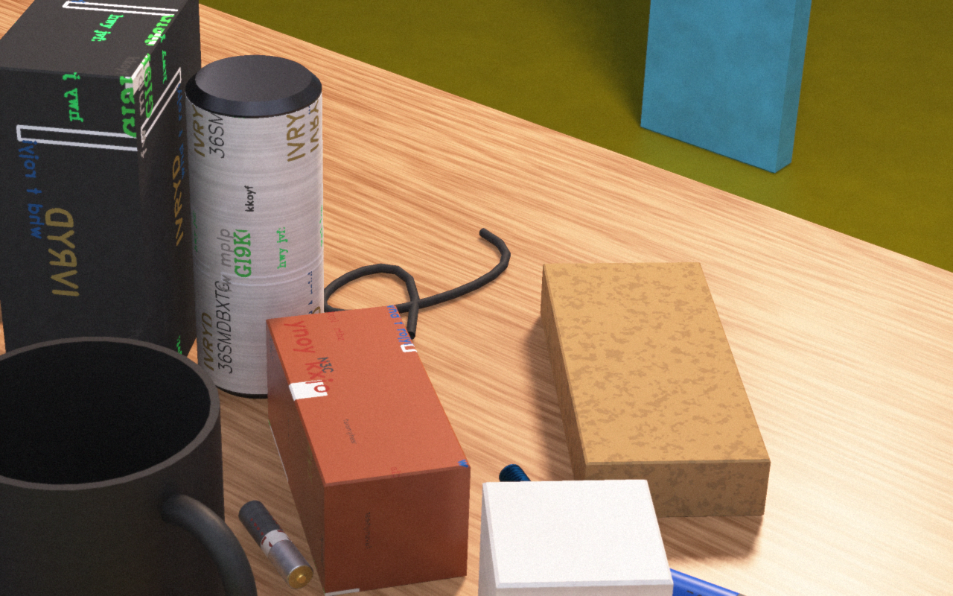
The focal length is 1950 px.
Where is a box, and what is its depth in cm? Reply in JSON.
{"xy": [652, 387], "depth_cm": 77.3}
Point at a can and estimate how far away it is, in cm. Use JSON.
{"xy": [253, 209], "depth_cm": 75.6}
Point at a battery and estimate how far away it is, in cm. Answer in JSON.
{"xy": [275, 544], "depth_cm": 70.4}
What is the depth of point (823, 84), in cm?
343.6
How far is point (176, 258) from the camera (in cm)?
79.5
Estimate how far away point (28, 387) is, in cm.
67.3
